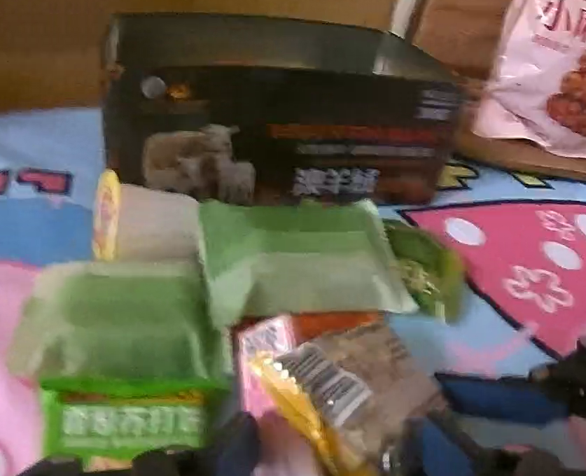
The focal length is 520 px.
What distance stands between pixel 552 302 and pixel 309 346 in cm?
16.8

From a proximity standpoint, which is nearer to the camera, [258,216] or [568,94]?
[258,216]

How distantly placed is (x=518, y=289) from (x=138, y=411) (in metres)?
0.207

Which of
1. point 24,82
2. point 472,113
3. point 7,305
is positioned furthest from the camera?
point 472,113

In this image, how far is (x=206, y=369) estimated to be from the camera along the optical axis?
0.594ft

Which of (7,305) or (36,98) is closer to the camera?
(7,305)

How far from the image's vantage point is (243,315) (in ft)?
0.661

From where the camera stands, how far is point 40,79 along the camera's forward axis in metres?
0.377

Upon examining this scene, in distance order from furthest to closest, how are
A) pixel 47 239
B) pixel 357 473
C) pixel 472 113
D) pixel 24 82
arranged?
pixel 472 113
pixel 24 82
pixel 47 239
pixel 357 473

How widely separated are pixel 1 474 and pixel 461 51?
0.477 m

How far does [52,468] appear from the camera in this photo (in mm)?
83

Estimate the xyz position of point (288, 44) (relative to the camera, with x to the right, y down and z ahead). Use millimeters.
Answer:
(-5, -133, 340)

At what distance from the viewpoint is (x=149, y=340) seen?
181mm

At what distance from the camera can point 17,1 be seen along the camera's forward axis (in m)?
0.337

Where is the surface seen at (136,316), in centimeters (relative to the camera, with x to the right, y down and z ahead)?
(-5.8, 2.8, 18.6)

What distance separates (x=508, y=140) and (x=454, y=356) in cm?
28.4

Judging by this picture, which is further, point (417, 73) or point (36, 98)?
point (36, 98)

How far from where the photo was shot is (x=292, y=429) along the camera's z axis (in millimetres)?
151

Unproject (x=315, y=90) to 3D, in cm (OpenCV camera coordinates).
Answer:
(1.0, -7.3, 25.0)

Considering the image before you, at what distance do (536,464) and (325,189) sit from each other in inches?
8.70

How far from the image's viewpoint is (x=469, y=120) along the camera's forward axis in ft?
1.447

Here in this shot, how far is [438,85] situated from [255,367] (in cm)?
18.8

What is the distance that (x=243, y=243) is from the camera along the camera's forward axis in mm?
213
